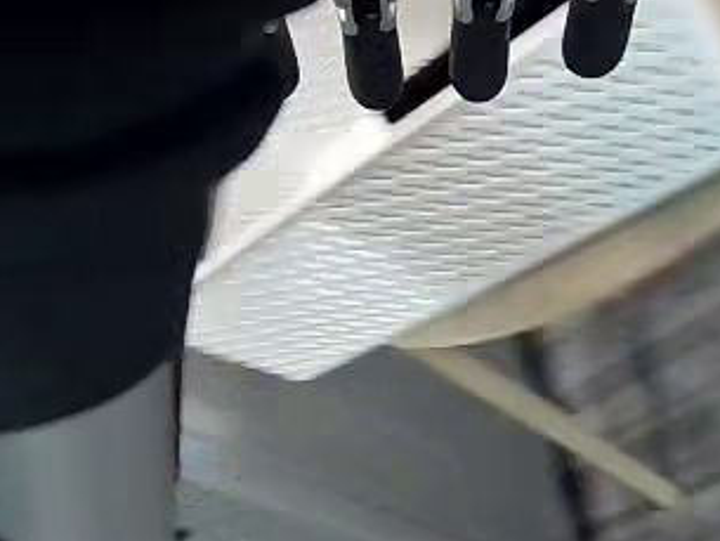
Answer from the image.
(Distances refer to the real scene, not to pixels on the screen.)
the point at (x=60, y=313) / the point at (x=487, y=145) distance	12.4 inches
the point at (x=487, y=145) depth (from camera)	15.6 inches
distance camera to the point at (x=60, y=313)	4.4 inches
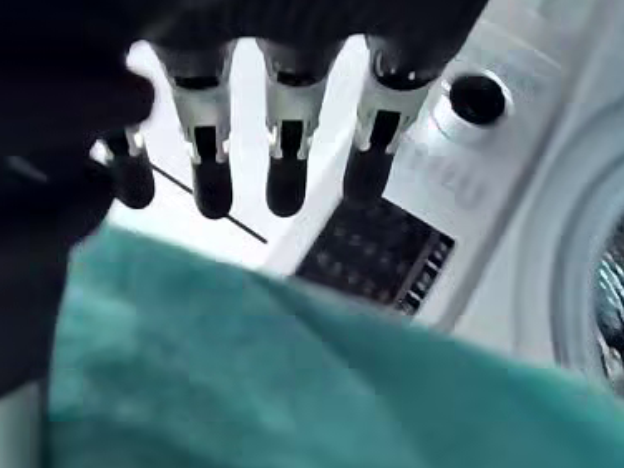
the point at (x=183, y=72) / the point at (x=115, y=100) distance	3.4 inches
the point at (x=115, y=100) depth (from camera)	2.6 inches
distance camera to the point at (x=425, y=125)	15.9 inches
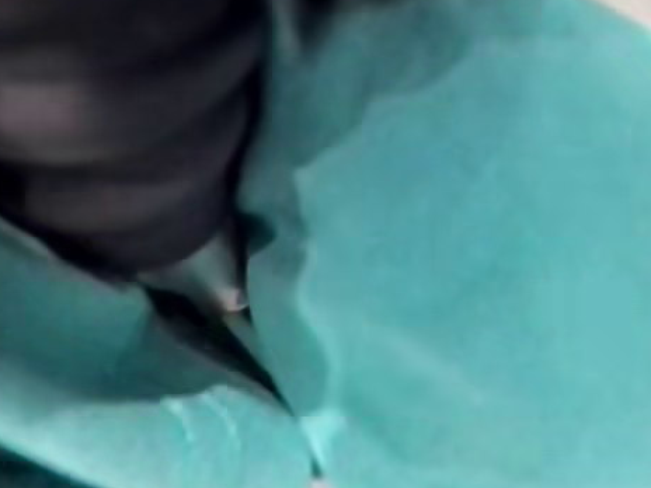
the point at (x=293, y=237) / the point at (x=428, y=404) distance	1.9 inches
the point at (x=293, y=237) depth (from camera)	3.9 inches
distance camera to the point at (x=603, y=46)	3.8 inches
